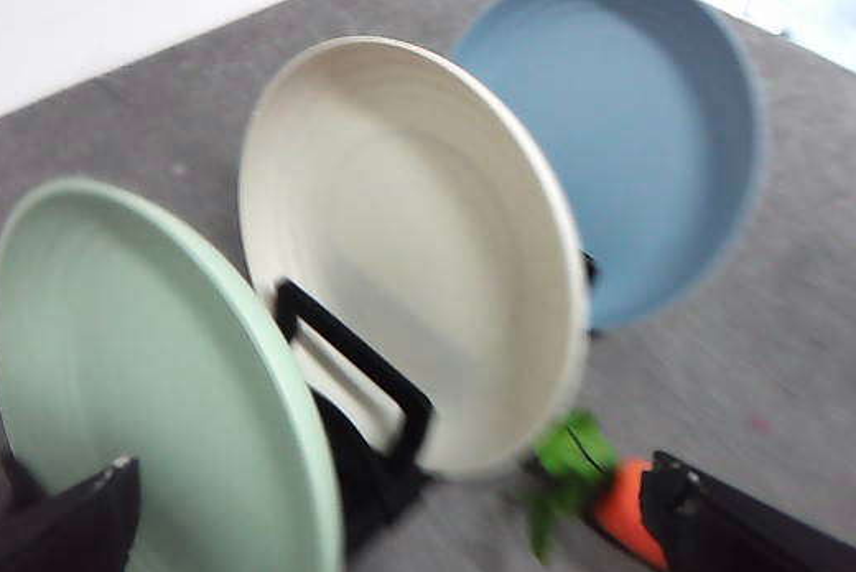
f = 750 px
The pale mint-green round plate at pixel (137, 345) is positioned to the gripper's left.
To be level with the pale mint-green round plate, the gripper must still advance 18.5cm.
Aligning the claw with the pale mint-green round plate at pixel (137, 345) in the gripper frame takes 10.9cm left and 4.5cm down.
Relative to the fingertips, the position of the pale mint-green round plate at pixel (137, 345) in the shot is higher.
